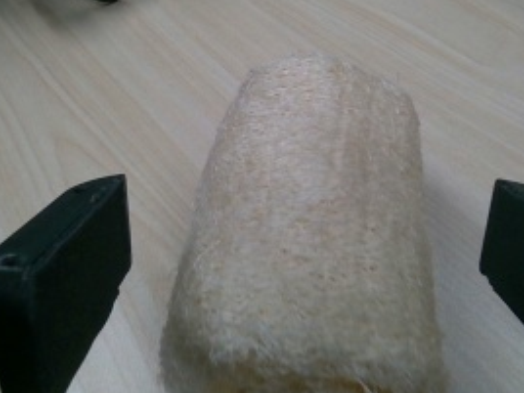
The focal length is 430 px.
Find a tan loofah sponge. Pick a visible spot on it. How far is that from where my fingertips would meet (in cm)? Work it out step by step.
Where the fingertips would meet: at (296, 188), depth ≈ 11.2 cm
Tan loofah sponge: at (302, 321), depth ≈ 7.8 cm
Ahead = object depth − fingertip depth = 7.8 − 11.2 = -3.4 cm
Right of the fingertips ≈ -0.2 cm
Down from the fingertips ≈ 2.2 cm
Distance = √(ahead² + right² + down²) = √((-3.4)² + (-0.2)² + 2.2²) = 4.1 cm
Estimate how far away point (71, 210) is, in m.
0.074
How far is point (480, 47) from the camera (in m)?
0.190
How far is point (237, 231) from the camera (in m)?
0.092
